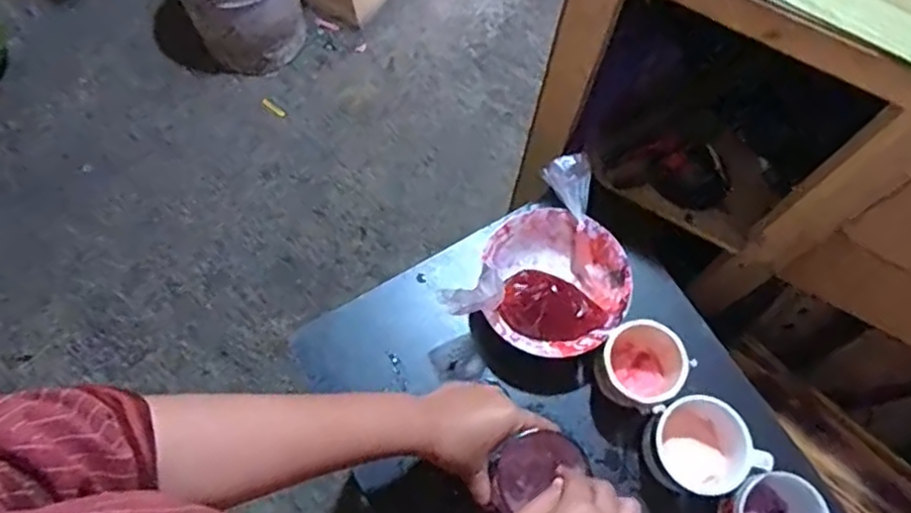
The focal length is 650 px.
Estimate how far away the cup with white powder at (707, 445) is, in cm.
61.8
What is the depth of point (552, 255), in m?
0.648
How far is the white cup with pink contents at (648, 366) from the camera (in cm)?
64.1
